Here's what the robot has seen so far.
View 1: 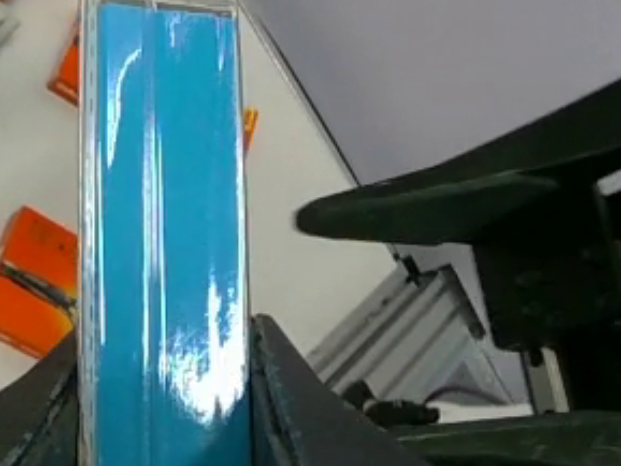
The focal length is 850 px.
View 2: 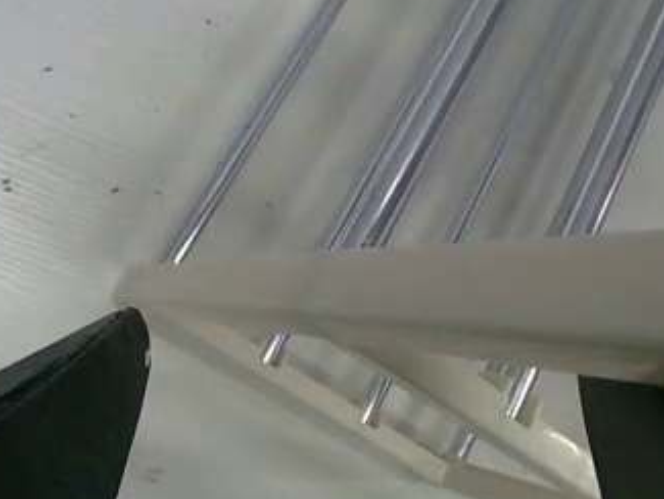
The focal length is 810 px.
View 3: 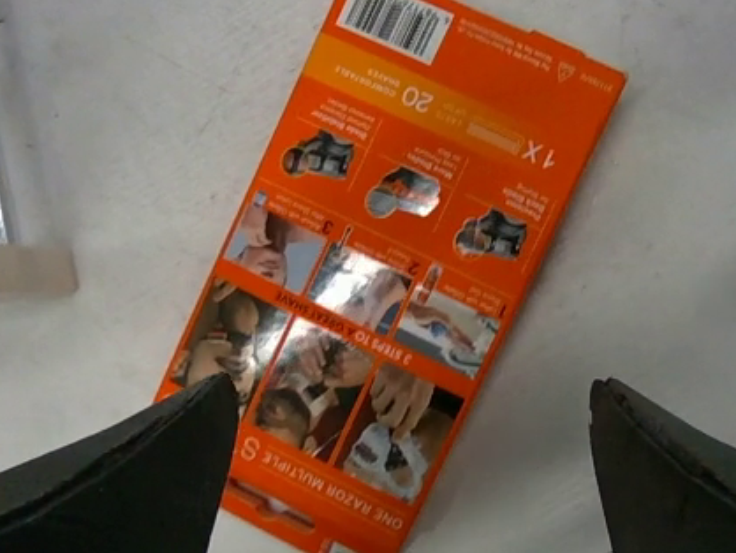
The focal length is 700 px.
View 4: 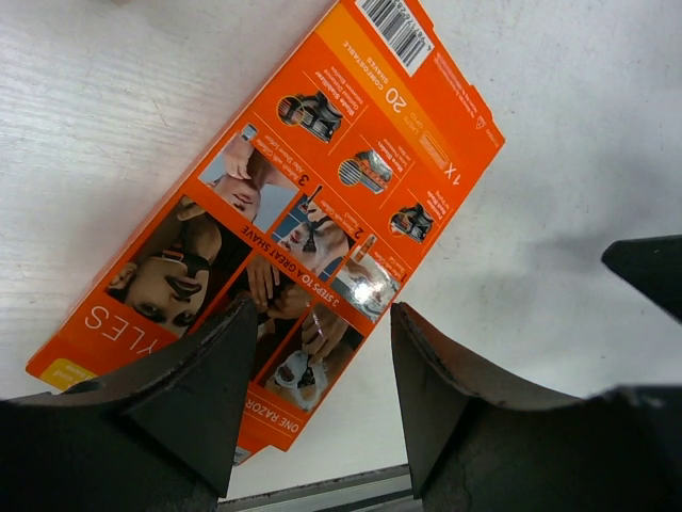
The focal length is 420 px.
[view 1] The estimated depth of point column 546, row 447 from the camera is 21 cm.
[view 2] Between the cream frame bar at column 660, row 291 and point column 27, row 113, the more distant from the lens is point column 27, row 113.
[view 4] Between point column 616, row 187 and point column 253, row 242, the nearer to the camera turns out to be point column 253, row 242.
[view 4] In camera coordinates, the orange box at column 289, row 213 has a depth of 15 cm.
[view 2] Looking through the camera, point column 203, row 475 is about 36 cm away.
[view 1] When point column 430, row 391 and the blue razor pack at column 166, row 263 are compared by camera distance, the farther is point column 430, row 391.
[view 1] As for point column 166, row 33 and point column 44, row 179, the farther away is point column 44, row 179.
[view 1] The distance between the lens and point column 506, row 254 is 28 cm.
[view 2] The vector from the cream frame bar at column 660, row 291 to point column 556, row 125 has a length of 40 cm.
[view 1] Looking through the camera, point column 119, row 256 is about 12 cm away.
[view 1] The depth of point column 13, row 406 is 9 cm.
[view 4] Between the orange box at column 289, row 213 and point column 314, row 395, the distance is 8 cm.
